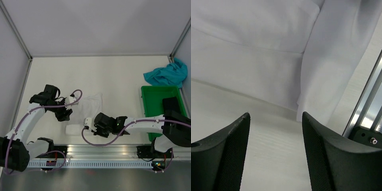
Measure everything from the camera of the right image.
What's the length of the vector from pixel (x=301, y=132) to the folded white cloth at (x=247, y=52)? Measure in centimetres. ~16 centimetres
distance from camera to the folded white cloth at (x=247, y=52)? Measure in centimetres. About 23 centimetres.
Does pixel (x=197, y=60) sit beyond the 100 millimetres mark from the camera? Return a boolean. True
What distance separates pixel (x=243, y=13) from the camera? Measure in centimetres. About 21 centimetres from the camera.
